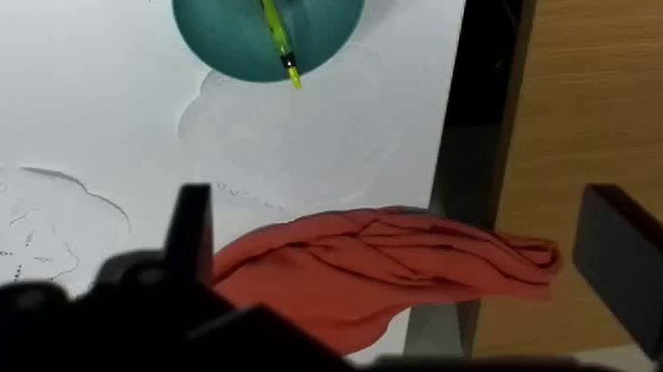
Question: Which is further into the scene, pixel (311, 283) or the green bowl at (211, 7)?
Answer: pixel (311, 283)

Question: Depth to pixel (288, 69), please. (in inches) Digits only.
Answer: 25.7

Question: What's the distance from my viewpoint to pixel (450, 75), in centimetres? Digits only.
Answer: 75.5

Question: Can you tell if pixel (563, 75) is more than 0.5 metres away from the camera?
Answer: Yep.

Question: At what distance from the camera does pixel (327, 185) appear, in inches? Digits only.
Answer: 31.9

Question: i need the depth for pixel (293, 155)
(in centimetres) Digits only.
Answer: 77.0

